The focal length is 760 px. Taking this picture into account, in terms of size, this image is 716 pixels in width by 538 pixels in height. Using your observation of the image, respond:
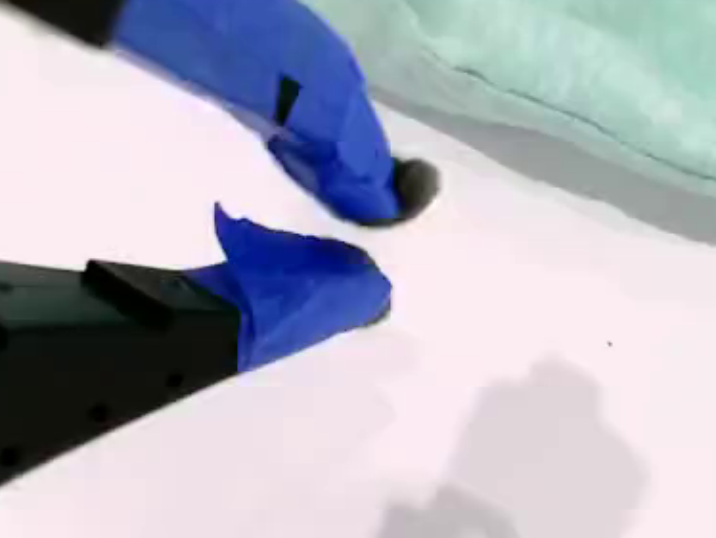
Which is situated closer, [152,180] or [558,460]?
[558,460]

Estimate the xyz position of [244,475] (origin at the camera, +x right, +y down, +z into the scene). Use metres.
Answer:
(-0.032, 0.058, 0.211)

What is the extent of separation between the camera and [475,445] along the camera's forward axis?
179 mm

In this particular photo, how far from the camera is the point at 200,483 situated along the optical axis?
218mm

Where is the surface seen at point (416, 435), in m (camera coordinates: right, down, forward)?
(0.015, 0.042, 0.187)

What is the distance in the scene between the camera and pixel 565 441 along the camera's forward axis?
16.8cm

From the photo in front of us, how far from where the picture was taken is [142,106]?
0.797 ft

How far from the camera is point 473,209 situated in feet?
0.615

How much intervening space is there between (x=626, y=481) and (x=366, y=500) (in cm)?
6.7

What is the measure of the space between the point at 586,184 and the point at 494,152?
0.025m

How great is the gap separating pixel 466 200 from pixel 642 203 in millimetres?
43

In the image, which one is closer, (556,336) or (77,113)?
(556,336)

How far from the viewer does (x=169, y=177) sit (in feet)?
0.765

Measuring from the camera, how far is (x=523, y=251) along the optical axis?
0.179 meters

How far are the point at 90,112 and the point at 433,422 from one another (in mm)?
154

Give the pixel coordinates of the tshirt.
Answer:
(693, 20)

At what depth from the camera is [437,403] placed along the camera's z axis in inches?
7.32
